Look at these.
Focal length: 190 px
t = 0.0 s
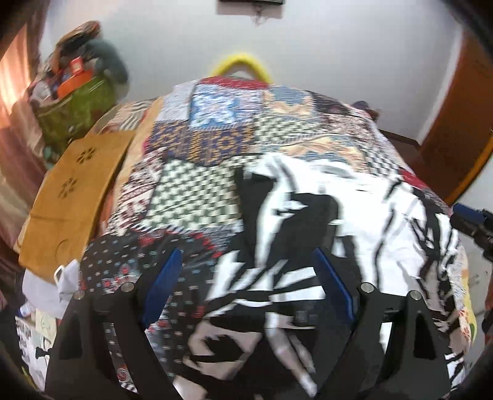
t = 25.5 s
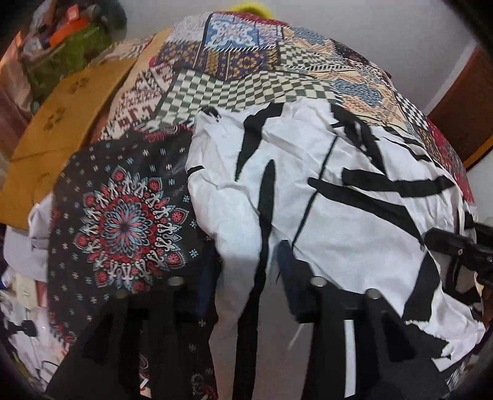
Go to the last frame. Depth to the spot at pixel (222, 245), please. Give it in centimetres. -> 10.3cm.
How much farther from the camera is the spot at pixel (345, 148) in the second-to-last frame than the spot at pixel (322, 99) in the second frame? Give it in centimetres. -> 15.0cm.
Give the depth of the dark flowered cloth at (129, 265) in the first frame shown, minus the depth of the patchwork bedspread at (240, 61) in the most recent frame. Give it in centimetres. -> -13.1cm.
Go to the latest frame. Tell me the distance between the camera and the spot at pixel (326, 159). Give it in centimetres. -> 11.8cm.
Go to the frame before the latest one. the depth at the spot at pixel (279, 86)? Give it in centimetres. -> 58.9cm.
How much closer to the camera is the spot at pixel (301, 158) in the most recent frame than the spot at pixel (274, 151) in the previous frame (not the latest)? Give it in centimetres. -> 28.6cm.
